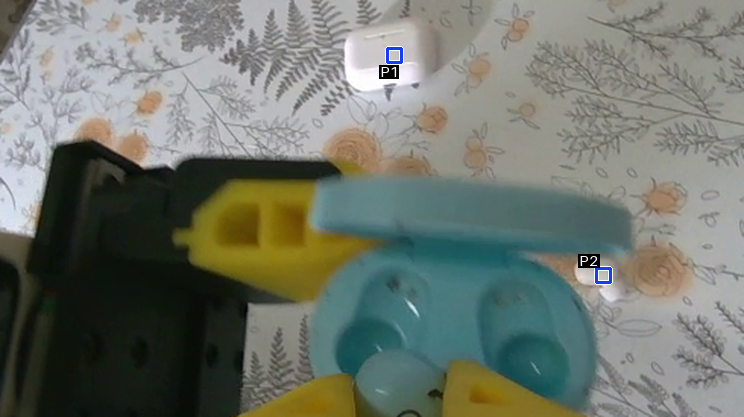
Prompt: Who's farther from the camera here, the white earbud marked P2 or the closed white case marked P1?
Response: The closed white case.

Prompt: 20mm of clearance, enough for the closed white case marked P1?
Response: No.

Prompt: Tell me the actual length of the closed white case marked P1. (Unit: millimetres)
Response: 61mm.

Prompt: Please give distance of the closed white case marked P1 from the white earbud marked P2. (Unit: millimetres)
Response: 178mm.

